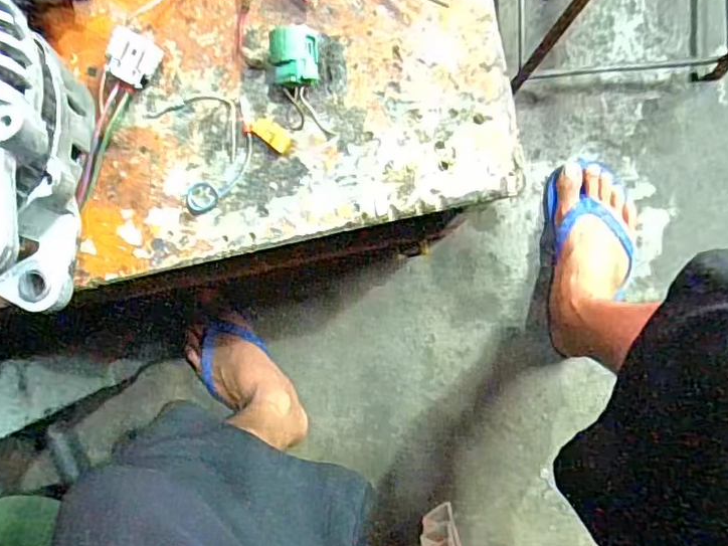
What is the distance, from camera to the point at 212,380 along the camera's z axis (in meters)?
0.78

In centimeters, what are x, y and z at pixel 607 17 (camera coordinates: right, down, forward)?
(32.1, -33.7, 79.8)

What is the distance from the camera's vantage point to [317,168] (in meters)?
0.33

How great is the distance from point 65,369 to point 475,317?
52.5 centimetres

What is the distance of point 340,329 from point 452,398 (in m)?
0.19

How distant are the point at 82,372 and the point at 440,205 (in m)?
0.50

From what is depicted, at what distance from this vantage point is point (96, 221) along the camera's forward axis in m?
0.34

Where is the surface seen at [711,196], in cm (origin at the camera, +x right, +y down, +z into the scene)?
(45.6, -10.0, 79.7)

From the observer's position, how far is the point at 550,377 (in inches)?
31.86

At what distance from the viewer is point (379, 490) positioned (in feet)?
2.70

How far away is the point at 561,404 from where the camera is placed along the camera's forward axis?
80.5 cm

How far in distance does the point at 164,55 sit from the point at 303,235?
13.6 cm

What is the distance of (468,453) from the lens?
32.30 inches

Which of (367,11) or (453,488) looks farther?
(453,488)

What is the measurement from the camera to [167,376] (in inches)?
33.74

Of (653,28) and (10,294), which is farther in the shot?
(653,28)

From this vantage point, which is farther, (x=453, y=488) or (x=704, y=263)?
(x=453, y=488)

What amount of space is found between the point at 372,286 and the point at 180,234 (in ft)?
1.64

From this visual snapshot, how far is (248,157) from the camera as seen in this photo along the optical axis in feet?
1.10

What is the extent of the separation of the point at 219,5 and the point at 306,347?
55.8 cm

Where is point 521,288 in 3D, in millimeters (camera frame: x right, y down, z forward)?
(215, 22, 809)

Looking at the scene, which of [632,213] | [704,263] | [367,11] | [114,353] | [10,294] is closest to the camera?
[10,294]

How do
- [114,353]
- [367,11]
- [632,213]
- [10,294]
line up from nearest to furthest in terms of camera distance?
[10,294] → [367,11] → [114,353] → [632,213]
